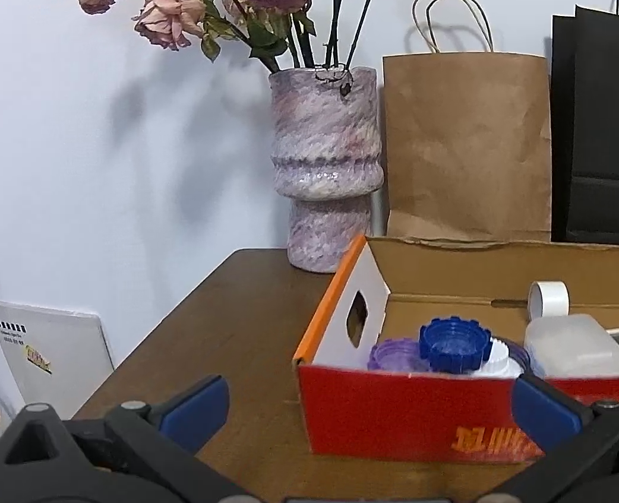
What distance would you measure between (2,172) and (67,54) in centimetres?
30.7

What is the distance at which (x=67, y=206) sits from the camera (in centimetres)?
75.2

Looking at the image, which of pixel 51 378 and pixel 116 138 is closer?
pixel 116 138

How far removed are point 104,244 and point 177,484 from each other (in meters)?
0.779

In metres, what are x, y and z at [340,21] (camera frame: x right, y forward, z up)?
(0.033, 0.538, 0.309)

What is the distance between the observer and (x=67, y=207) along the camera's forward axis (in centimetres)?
75.3

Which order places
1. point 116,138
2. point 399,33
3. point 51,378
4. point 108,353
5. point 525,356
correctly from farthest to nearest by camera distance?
point 51,378 → point 108,353 → point 116,138 → point 399,33 → point 525,356

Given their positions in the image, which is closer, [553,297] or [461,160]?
[553,297]

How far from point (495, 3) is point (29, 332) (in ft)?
3.654

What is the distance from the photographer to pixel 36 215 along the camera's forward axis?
780 millimetres

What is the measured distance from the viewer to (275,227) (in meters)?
0.662

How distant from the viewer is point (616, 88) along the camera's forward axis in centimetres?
38.5

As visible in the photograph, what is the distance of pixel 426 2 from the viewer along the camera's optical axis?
501 millimetres

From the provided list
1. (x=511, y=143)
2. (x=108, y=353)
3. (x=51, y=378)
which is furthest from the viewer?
(x=51, y=378)

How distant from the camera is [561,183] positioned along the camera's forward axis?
46.5cm

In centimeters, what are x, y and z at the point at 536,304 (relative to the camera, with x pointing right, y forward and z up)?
(20.7, 36.7, -4.8)

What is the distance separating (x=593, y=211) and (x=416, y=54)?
11.19 inches

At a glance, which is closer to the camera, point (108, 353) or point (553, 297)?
point (553, 297)

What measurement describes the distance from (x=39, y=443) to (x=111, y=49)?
0.717 m

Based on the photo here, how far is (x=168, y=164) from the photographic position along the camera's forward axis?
67.2 cm

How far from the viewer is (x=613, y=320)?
1.190 ft

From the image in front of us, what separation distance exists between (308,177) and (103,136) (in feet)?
1.385

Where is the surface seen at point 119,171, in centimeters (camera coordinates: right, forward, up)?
(-32.6, 69.9, 13.5)
